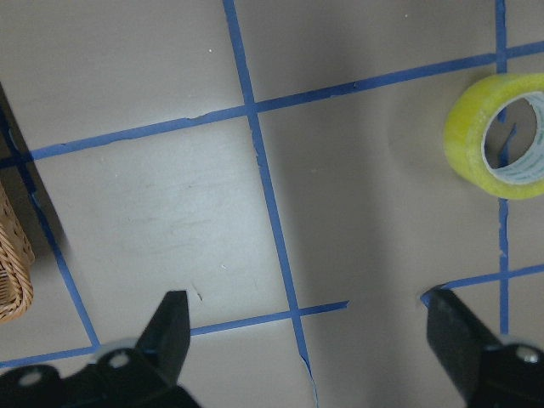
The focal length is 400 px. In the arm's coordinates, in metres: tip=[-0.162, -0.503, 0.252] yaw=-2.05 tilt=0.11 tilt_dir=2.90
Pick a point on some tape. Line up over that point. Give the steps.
Tape: pixel (518, 180)
Where the gripper would land: (289, 165)
Gap right in the picture: about 0.207 m
Gap up in the picture: about -0.010 m
Picture right, in the arm's axes = (cos(yaw), sin(yaw)) = (cos(-2.05), sin(-2.05)) = (-0.461, -0.887)
Picture up, in the arm's axes = (-sin(yaw), cos(yaw)) = (0.887, -0.461)
Move = gap right * picture right + gap up * picture up = 0.207 * (-0.461, -0.887) + (-0.010) * (0.887, -0.461) = (-0.104, -0.179) m
New position = tip + move = (-0.162, -0.503) + (-0.104, -0.179) = (-0.266, -0.682) m
Distance to move = sqrt((-0.104)^2 + (-0.179)^2) = 0.207 m
Lined up before the move (within 0.02 m)? 0.207 >= 0.02, so no
